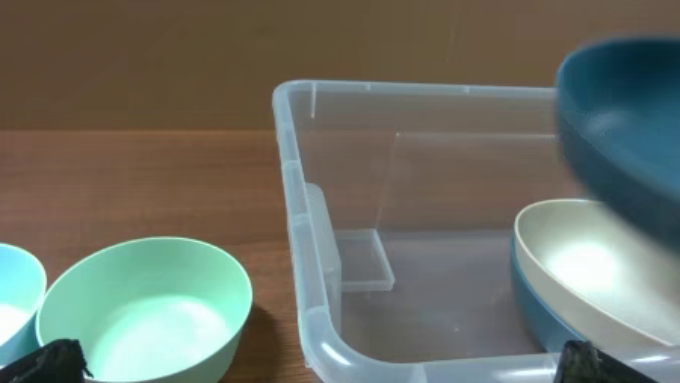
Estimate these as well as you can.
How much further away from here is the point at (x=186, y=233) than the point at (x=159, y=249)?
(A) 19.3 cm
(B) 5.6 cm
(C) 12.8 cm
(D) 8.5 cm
D
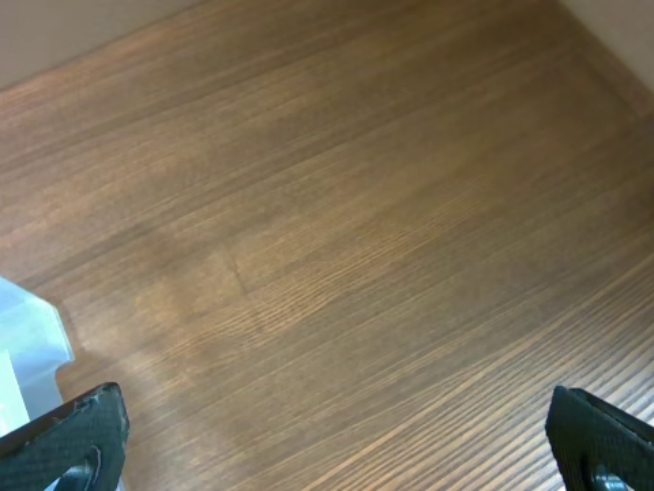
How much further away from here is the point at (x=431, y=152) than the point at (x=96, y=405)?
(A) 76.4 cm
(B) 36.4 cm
B
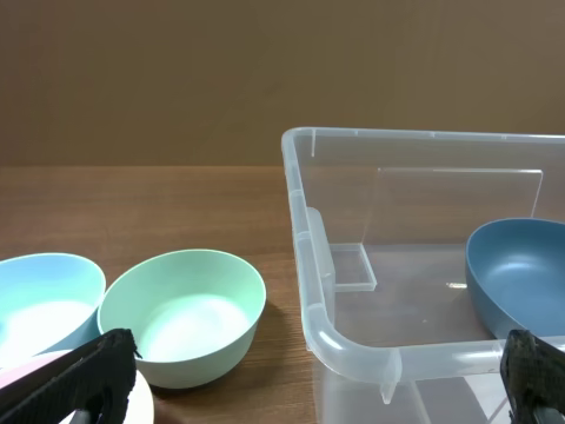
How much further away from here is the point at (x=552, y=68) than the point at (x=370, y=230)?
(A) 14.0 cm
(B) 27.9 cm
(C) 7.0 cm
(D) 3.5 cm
A
